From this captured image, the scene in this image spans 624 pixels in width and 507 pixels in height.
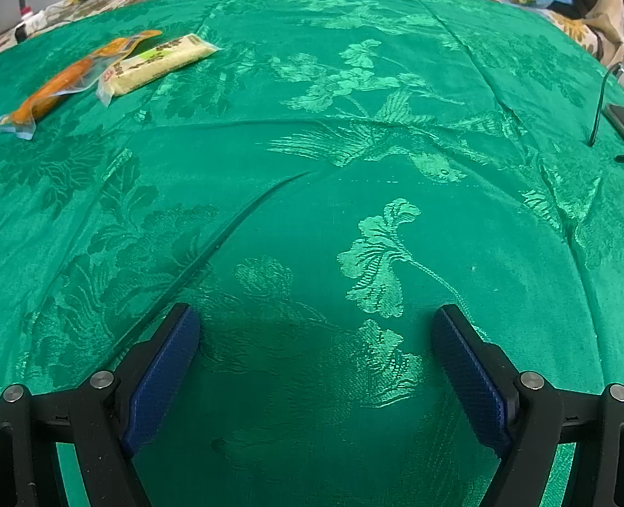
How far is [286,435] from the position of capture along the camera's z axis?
0.103 meters

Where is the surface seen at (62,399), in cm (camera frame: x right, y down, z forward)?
(-6.4, 4.0, 6.6)

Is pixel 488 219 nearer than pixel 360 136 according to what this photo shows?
Yes

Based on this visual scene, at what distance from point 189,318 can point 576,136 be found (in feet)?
0.871

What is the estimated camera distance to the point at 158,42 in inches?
10.49

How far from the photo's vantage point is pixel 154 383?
79 mm

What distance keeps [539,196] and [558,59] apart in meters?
0.256

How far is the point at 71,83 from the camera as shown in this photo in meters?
0.218

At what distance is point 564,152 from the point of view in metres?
0.172

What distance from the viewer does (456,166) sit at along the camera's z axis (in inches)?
6.47

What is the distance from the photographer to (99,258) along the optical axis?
138 mm

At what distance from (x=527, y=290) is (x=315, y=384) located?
96 millimetres

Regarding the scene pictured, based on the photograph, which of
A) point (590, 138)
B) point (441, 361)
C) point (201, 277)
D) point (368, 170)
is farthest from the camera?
point (590, 138)

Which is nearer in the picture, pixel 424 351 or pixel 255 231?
pixel 424 351

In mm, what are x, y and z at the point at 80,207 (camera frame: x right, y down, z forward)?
(-126, -22, 155)

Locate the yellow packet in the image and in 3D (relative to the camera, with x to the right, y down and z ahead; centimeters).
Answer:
(161, 64), at (-11.8, -14.3, 21.7)

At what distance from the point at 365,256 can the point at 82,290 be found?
0.126 m

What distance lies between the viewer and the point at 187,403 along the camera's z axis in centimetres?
10.7
